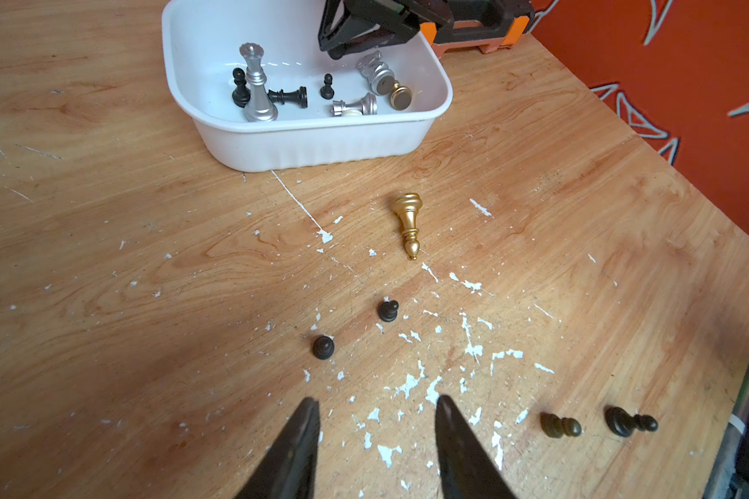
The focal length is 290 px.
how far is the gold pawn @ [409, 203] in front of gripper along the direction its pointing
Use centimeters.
Approx. 19.1 cm.
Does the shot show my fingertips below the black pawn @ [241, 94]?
Yes.
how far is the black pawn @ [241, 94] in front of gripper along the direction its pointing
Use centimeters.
Approx. 25.8 cm.
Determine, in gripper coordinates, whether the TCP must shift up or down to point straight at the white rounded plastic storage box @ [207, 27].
Shift up.
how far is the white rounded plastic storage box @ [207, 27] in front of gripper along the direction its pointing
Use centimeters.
Approx. 27.0 cm.
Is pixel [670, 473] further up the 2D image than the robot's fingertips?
No.
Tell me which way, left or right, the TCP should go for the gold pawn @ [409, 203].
I'd say right.
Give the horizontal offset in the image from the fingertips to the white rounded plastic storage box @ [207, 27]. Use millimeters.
About 161 mm to the left.
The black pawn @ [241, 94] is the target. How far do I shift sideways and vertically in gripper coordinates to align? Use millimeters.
The gripper should go 134 mm to the left and 86 mm up.
